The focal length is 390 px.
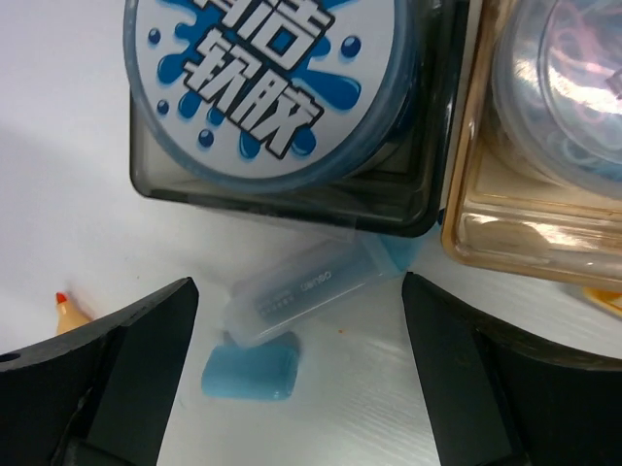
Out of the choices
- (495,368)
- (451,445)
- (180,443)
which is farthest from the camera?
(180,443)

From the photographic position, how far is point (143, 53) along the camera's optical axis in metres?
0.086

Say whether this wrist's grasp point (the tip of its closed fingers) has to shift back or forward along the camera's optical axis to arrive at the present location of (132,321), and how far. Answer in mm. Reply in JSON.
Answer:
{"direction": "back", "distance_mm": 51}

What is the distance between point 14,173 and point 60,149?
0.122 feet

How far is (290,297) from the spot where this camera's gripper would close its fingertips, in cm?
2.1

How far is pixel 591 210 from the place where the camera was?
125mm

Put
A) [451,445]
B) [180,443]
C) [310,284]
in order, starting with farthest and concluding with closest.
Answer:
1. [180,443]
2. [310,284]
3. [451,445]

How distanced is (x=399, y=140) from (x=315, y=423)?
0.461 ft

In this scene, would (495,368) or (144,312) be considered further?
(144,312)

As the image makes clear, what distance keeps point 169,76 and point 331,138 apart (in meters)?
0.040

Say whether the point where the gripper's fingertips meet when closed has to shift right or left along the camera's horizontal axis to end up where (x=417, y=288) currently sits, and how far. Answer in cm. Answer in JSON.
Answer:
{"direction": "right", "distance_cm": 4.1}

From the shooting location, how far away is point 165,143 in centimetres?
9.0

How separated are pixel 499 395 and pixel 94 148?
194 mm

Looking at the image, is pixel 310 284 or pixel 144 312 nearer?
pixel 144 312

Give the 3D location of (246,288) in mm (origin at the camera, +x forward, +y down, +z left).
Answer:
(173, 24, 30)

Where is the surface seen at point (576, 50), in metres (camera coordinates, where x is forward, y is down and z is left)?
(0.079, -0.039, -0.055)

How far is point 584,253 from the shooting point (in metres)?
0.130

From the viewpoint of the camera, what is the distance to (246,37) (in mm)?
79

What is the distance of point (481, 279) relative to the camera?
143 millimetres

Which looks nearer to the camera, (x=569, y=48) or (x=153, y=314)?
(x=569, y=48)

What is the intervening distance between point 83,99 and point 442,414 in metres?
0.200

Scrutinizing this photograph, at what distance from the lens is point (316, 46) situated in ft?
0.245

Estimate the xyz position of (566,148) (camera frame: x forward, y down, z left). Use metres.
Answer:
(0.083, -0.019, -0.055)

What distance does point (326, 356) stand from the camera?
168 mm

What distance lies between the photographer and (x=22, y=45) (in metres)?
0.186

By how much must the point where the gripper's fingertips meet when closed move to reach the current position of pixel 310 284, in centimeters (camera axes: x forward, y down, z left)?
(1.4, 0.2, -0.4)

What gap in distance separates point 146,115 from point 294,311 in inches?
4.10
